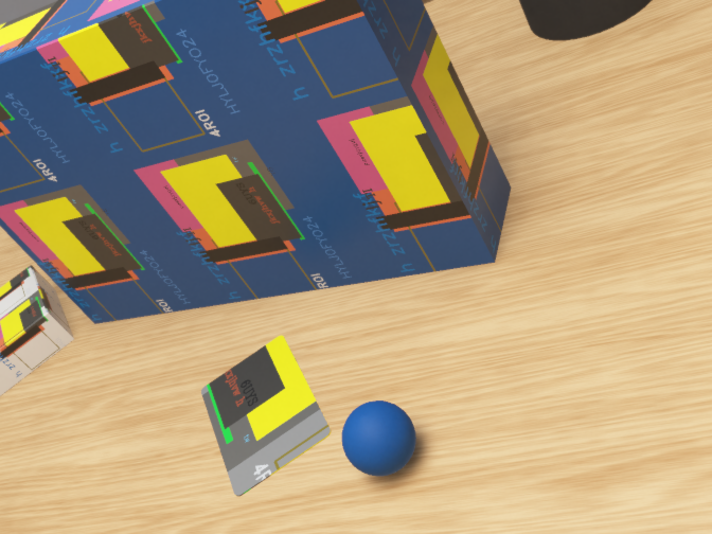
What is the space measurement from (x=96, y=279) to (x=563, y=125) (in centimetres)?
29.2

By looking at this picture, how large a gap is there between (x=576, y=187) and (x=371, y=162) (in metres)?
0.113

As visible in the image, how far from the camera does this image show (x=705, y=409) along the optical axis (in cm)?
33.1

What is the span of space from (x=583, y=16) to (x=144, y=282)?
31.1cm

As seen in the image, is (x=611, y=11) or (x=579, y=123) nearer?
(x=579, y=123)

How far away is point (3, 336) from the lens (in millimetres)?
569

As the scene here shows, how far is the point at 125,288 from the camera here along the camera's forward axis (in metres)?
0.542

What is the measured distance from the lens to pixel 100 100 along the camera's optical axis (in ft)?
1.409

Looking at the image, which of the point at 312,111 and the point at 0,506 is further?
the point at 0,506

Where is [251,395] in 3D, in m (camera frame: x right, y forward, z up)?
(-0.054, 0.456, -0.066)

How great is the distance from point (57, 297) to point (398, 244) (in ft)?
0.979

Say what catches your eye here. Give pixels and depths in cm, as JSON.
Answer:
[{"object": "card", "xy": [263, 414], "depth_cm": 44.1}, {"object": "ball", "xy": [378, 438], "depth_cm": 35.9}, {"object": "box", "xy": [215, 147], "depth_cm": 43.3}]

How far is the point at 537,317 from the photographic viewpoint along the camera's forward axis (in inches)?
15.85

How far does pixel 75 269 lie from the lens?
0.541 meters

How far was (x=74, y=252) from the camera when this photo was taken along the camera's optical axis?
0.528 metres

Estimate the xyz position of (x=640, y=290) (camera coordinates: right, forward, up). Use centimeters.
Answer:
(12.3, 38.5, -1.0)

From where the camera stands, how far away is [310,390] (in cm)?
43.8

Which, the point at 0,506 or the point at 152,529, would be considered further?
the point at 0,506
